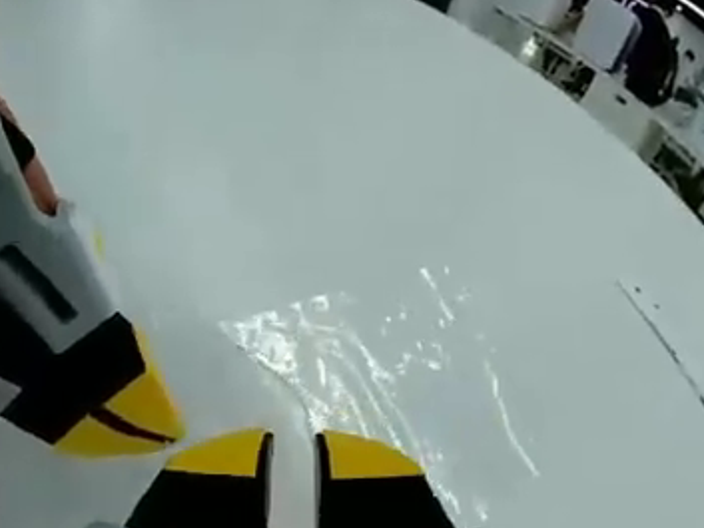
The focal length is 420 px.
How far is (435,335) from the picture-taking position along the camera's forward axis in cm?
28.0

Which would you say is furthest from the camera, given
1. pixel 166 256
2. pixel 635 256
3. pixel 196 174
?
pixel 635 256

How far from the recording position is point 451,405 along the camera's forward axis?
24.8 centimetres

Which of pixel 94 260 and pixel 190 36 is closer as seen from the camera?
pixel 94 260

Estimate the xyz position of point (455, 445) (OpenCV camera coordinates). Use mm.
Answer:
(64, 108, 230)

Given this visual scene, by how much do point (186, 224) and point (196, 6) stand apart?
20.58 inches

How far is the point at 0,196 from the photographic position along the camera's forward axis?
6.3 cm

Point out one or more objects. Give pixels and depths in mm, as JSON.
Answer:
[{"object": "zip bag", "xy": [379, 367], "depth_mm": 250}]

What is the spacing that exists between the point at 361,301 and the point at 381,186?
135mm

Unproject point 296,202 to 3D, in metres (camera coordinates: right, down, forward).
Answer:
(-0.043, -0.048, 0.322)

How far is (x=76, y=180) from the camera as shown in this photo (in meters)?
0.26

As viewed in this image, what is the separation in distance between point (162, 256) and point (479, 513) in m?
0.25

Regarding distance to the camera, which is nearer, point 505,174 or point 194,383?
point 194,383

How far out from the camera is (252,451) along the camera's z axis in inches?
3.55

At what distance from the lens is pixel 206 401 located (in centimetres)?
20.0

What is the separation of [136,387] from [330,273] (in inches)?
7.10

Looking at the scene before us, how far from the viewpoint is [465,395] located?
25.6cm

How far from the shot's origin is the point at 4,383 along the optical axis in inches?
3.39
